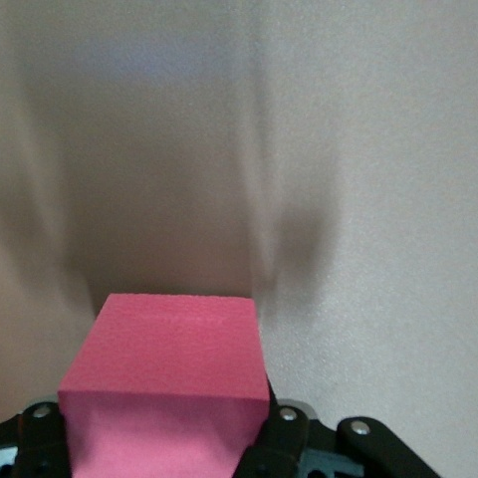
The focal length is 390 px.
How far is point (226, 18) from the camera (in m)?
0.128
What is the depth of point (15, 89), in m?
0.145
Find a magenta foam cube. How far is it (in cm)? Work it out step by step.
Location: (163, 390)
Endpoints: (60, 385), (267, 385)
Span in the image = 267 - 60 = 207 px
True span ≈ 5.8 cm
Depth = focal length · true span / span in the image = 390 · 5.8 / 207 = 10.9 cm
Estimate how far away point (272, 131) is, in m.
0.138
